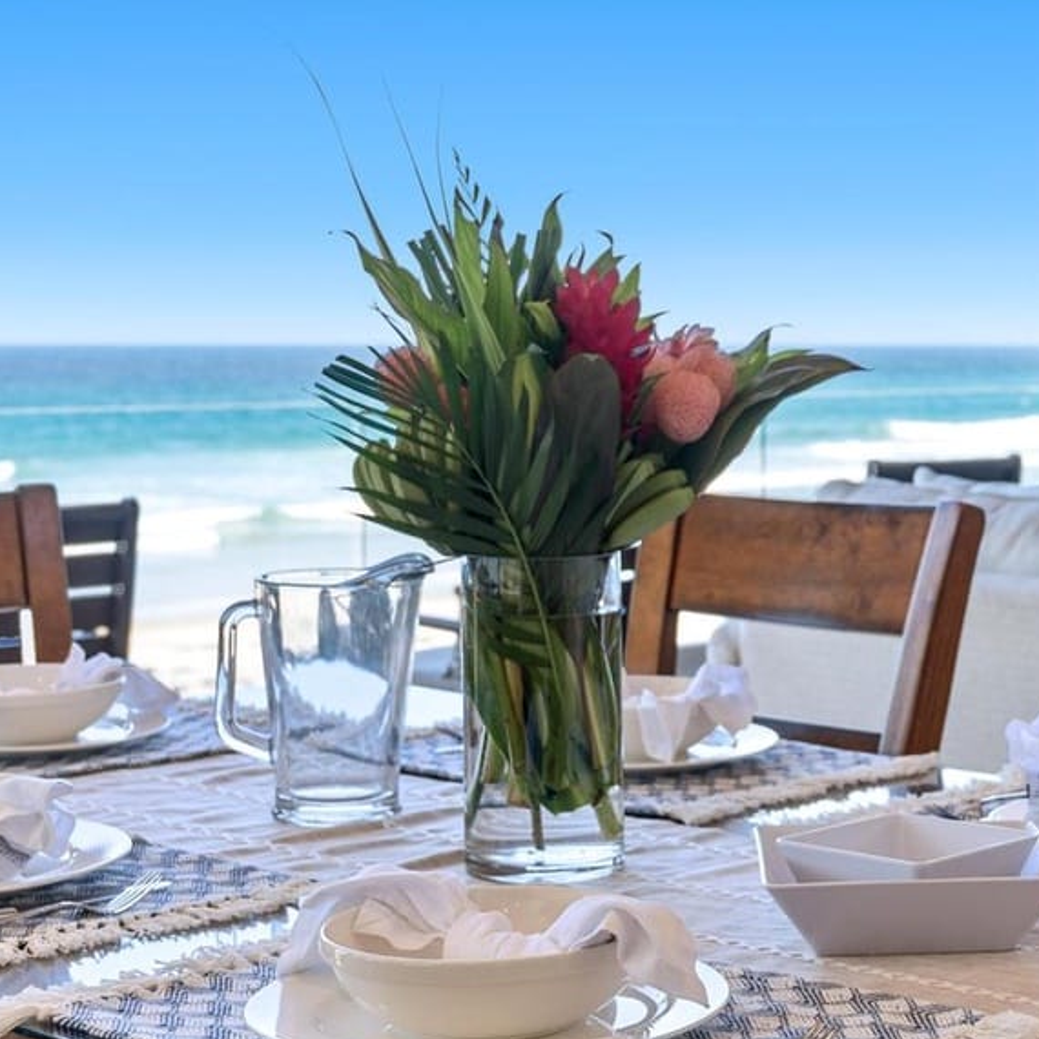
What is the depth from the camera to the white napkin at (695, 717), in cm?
187.1
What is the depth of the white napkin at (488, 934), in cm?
115.9
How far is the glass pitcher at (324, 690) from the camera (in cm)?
163.5
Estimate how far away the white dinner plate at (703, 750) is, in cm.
189.6
